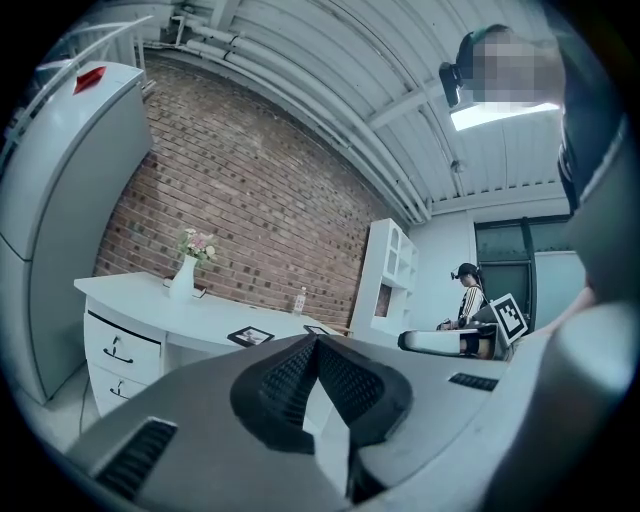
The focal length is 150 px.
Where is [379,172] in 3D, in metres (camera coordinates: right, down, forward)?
(0.793, -1.094, 1.817)

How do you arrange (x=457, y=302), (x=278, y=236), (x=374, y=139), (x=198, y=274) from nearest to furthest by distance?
(x=198, y=274), (x=278, y=236), (x=374, y=139), (x=457, y=302)

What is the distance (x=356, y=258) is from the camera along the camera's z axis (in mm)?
1690

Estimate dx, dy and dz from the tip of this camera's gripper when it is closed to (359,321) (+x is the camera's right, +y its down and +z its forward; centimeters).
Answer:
(38.9, 64.1, 132.8)

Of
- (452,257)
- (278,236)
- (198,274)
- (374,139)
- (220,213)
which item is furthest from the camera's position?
(452,257)

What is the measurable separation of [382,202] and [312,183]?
127.3 cm

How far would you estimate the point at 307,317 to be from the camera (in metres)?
1.164

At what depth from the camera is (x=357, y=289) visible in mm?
1687

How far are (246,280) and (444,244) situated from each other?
2.798 metres

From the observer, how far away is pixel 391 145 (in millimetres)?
1661

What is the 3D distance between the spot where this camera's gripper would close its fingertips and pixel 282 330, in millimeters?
671

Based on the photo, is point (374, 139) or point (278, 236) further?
point (374, 139)

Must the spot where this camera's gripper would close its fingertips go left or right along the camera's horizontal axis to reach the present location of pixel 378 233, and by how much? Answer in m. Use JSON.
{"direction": "right", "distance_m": 0.656}

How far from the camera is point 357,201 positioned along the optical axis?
1761mm

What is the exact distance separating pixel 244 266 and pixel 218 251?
0.666ft

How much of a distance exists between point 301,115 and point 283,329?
1.946 metres

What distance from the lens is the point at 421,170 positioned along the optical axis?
187.1 centimetres

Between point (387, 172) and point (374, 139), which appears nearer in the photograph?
point (374, 139)

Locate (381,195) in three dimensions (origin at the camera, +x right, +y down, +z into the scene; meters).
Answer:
(0.929, -0.887, 2.130)

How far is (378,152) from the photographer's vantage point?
155.1cm

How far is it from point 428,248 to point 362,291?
1637 millimetres

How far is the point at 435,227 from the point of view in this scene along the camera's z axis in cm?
227.9

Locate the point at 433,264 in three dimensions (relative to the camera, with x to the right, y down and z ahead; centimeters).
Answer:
(182.2, 17.8, 210.6)

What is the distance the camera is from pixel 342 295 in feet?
5.053

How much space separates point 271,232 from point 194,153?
833mm

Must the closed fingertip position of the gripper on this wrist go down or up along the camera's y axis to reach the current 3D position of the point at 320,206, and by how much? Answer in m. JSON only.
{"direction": "up", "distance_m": 0.506}

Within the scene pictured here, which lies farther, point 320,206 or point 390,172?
point 390,172
